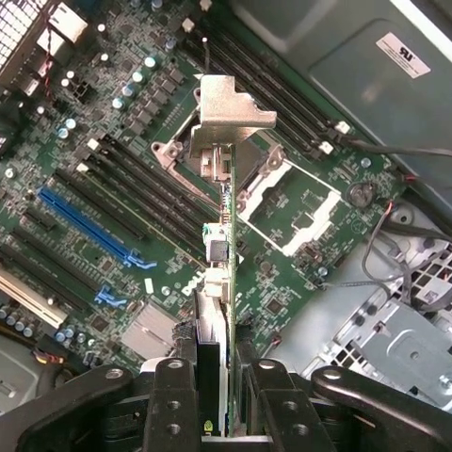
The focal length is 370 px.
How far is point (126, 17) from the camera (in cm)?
29.0
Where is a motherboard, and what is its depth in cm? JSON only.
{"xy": [78, 242], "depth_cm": 31.9}
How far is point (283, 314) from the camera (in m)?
0.34
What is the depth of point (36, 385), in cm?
30.0
